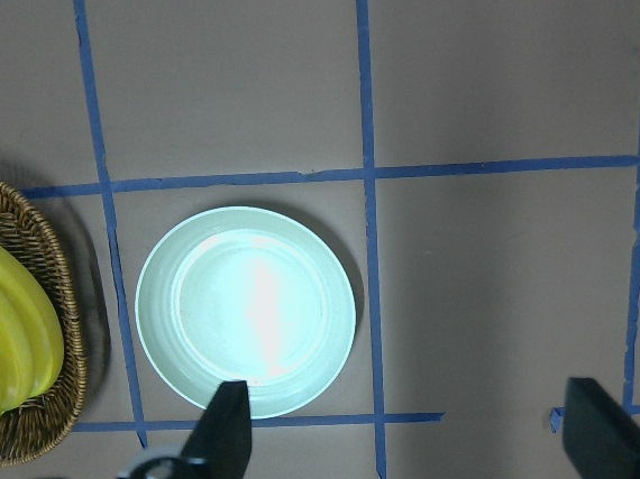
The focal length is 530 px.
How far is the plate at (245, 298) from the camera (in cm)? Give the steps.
Physical size: about 19.7 cm
Edge pixels: (137, 289), (354, 332)
Size in the image = sqrt((354 - 137)^2 + (332 - 289)^2) = 221 px
Distance = focal length * physical size / size in the image = 530 * 19.7 / 221 = 47.2 cm
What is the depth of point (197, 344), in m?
0.49
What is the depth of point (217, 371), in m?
0.50
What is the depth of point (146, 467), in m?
0.10
